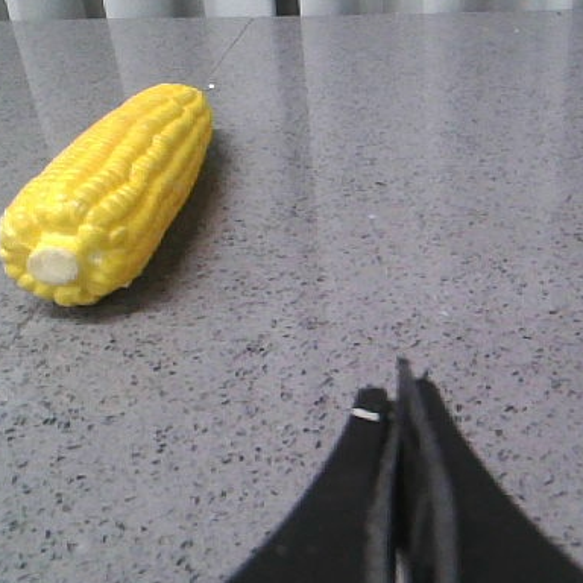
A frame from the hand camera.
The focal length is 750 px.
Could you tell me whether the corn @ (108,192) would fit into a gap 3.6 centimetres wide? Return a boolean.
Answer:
False
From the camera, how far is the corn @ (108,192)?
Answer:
0.264 metres.
